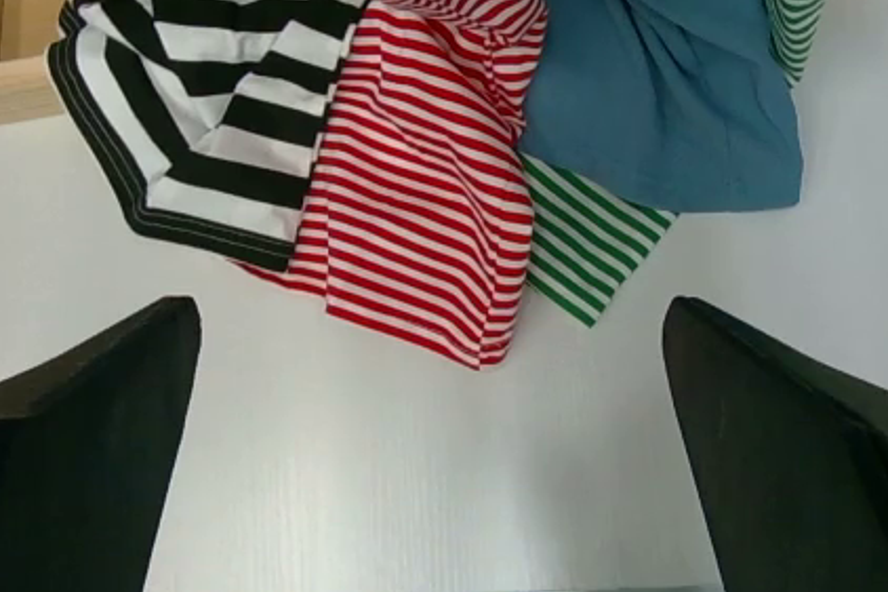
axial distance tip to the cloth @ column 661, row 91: 9.2 inches
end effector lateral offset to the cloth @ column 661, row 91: 4.6 inches right
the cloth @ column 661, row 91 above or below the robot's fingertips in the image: above
